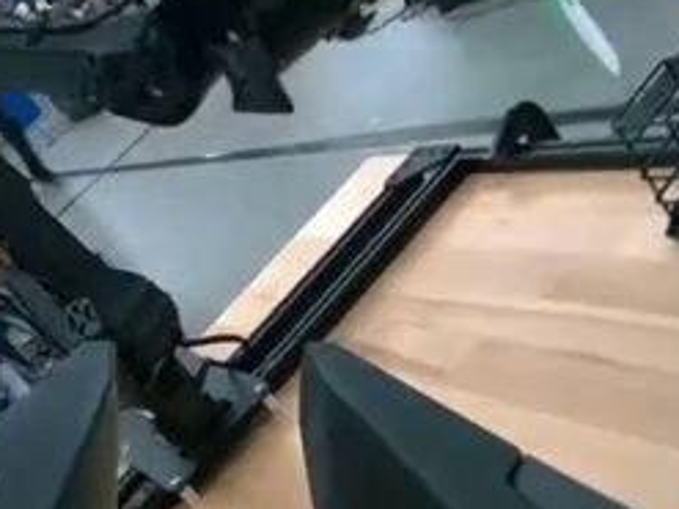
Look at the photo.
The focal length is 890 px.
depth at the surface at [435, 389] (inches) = 27
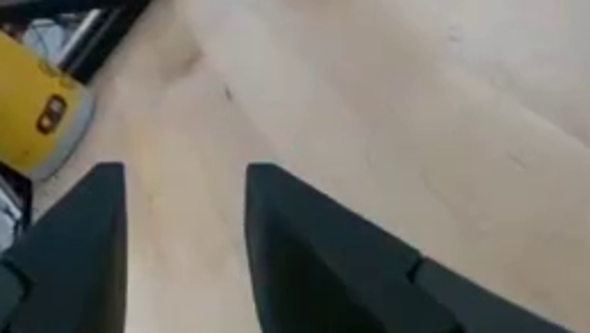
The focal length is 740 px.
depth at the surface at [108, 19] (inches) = 29
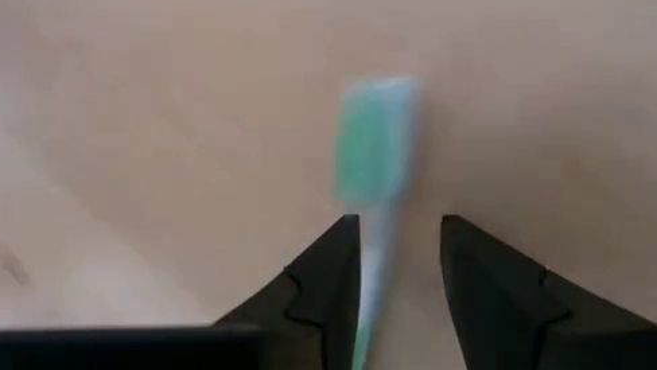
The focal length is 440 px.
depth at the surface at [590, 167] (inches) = 4
